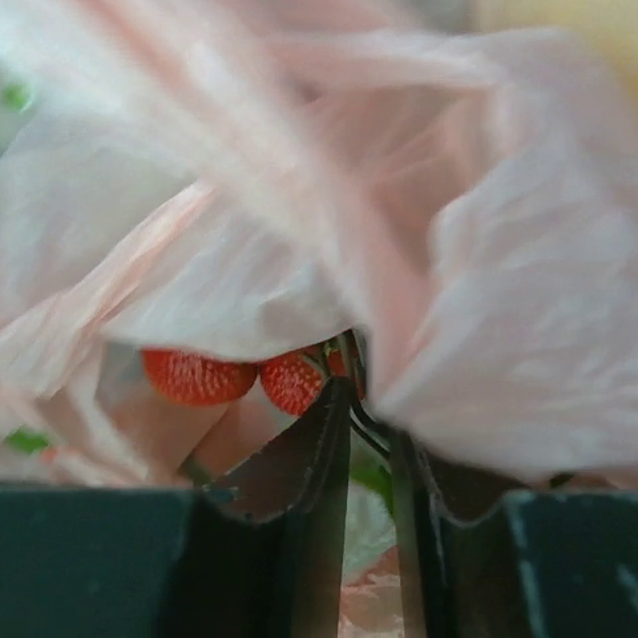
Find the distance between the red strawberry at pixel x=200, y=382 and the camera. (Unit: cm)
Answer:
It's roughly 15.5 cm from the lens.
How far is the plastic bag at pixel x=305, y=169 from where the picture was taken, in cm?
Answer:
12.9 cm.
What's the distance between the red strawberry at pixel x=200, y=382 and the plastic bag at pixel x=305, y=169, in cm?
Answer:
Approximately 6.5 cm.
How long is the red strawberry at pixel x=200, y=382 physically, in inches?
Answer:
1.1 in.
